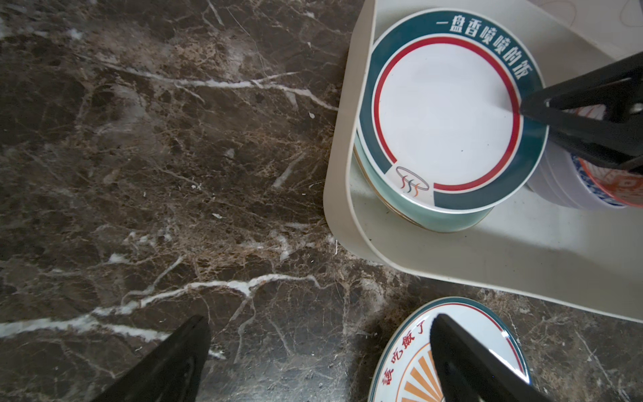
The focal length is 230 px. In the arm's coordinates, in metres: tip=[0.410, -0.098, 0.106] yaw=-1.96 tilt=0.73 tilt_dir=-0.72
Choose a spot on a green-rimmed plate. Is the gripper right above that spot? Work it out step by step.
Green-rimmed plate: pixel (449, 115)
Spot straight below the gripper: (283, 293)
Error right in the image ≈ 0.143 m
Error up in the image ≈ 0.146 m
Image right, in the arm's axes = (cos(yaw), sin(yaw)) = (cos(-1.96), sin(-1.96)) = (-0.379, -0.925)
Image up, in the arm's axes = (-sin(yaw), cos(yaw)) = (0.925, -0.379)
Move = error right × image right + error up × image up = 0.143 × (-0.379, -0.925) + 0.146 × (0.925, -0.379) = (0.081, -0.188) m
New position = tip + move = (0.410, -0.098) + (0.081, -0.188) = (0.491, -0.286) m
Length of the move = √(0.081² + (-0.188)²) = 0.205 m
Lined up (within 0.02 m)? 0.205 ≥ 0.02, so no
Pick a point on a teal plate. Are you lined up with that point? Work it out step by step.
Teal plate: pixel (434, 219)
Spot straight below the gripper: (283, 293)
Error right in the image ≈ 0.129 m
Error up in the image ≈ 0.056 m
Image right, in the arm's axes = (cos(yaw), sin(yaw)) = (cos(-1.96), sin(-1.96)) = (-0.379, -0.925)
Image up, in the arm's axes = (-sin(yaw), cos(yaw)) = (0.925, -0.379)
Move = error right × image right + error up × image up = 0.129 × (-0.379, -0.925) + 0.056 × (0.925, -0.379) = (0.003, -0.141) m
New position = tip + move = (0.410, -0.098) + (0.003, -0.141) = (0.413, -0.239) m
Length of the move = √(0.003² + (-0.141)²) = 0.141 m
Lined up (within 0.02 m)? 0.141 ≥ 0.02, so no
